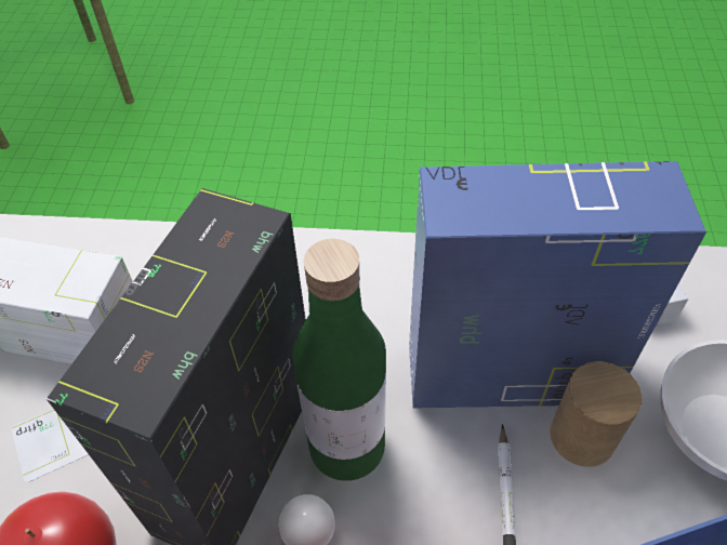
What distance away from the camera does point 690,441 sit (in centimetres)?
55.8

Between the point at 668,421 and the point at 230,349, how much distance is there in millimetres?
330

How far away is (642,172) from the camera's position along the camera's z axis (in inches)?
17.57

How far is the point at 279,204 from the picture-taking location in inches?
74.65

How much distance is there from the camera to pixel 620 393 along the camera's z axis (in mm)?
508

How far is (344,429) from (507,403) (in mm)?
164

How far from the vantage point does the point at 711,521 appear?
0.482 metres

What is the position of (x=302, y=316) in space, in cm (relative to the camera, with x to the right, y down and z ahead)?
(-4.4, 3.1, 51.3)

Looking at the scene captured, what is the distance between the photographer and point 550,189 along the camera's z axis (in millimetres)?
439

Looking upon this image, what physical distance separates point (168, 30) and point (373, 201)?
3.471 feet

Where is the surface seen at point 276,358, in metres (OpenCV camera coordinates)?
(-0.059, 0.058, 0.485)

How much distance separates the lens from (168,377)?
14.31 inches

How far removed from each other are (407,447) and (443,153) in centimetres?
153.1

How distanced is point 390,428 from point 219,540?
16.0 cm

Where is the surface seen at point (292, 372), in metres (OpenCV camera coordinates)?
(-0.053, 0.074, 0.529)

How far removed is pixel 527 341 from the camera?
0.506 metres

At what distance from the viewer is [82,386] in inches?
14.22
